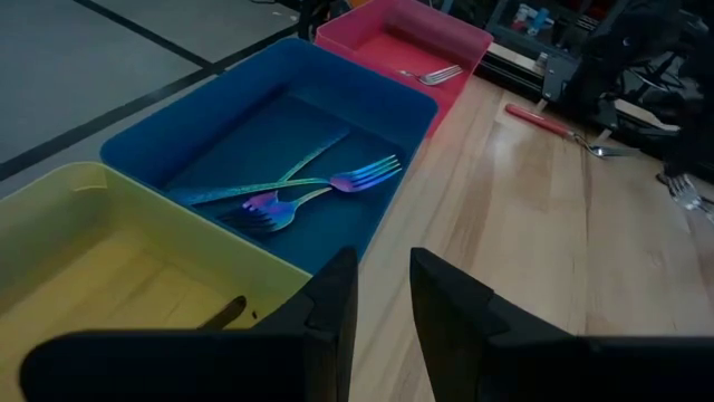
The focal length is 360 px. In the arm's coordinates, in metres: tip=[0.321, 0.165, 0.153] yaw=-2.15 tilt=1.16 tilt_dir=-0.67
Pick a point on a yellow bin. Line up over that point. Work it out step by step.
Yellow bin: pixel (67, 212)
Where the gripper would land: below the image
Gap right in the image ≈ -0.178 m
Gap up in the image ≈ 0.094 m
Image right, in the arm's axes = (cos(yaw), sin(yaw)) = (cos(-2.15), sin(-2.15)) = (-0.547, -0.837)
Image up, in the arm's axes = (-sin(yaw), cos(yaw)) = (0.837, -0.547)
Move = gap right × image right + gap up × image up = -0.178 × (-0.547, -0.837) + 0.094 × (0.837, -0.547) = (0.176, 0.098) m
Target = tip + move = (0.321, 0.165) + (0.176, 0.098) = (0.497, 0.263) m
Distance to move = √(0.176² + 0.098²) = 0.201 m
Lined up already (within 0.02 m)? 0.201 ≥ 0.02, so no
